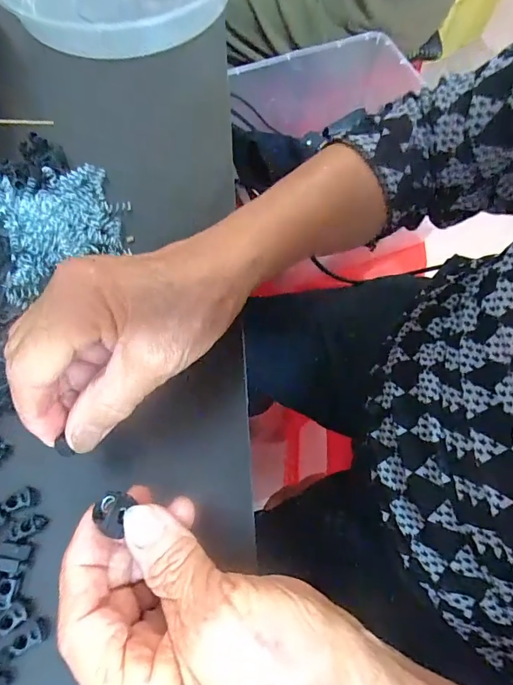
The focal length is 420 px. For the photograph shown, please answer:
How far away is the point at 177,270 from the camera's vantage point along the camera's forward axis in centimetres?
18.3

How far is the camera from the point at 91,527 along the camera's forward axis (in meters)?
0.17

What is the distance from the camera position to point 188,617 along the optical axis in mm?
149

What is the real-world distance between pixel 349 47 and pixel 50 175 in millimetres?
498

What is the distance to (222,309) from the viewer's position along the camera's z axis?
19.0cm

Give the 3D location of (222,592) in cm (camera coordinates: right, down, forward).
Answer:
(-1.2, 9.0, 15.4)

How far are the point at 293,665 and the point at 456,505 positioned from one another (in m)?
0.16

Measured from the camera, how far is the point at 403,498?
29.4cm

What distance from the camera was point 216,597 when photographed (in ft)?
0.50

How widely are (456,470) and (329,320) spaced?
0.666ft

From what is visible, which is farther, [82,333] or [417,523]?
[417,523]

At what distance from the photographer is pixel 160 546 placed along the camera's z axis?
17.2cm

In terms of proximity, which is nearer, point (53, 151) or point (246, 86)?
point (53, 151)

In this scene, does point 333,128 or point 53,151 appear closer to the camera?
point 53,151

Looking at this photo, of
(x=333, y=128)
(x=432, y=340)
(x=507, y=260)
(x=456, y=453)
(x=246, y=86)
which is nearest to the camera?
(x=507, y=260)

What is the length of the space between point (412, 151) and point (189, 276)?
0.18 m

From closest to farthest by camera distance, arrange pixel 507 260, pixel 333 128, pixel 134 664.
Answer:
1. pixel 134 664
2. pixel 507 260
3. pixel 333 128

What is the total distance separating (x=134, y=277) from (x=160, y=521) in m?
0.10

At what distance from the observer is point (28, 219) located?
0.28 meters

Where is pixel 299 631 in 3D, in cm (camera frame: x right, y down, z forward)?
(1.5, 10.3, 15.3)

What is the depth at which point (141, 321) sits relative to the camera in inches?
6.79

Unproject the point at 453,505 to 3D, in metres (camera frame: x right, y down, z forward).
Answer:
(0.120, 0.099, 0.263)

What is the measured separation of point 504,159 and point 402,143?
0.192 feet
